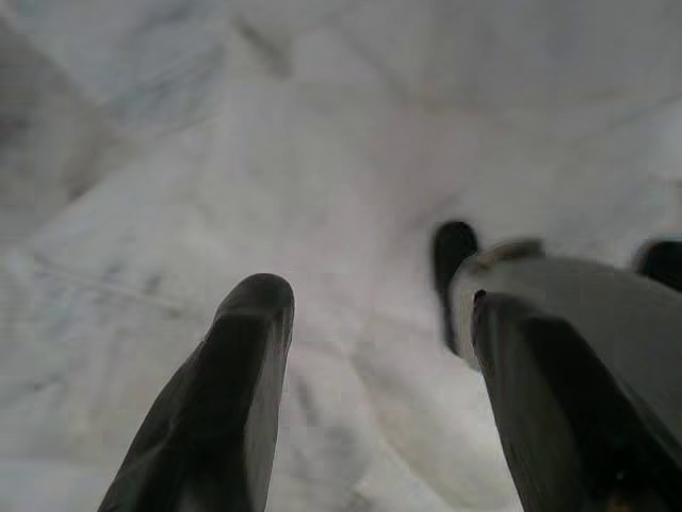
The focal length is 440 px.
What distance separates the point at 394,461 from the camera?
Roughly 27.4 inches
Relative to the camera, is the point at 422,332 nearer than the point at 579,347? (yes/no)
No
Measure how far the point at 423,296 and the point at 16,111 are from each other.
Roughly 34.8 inches
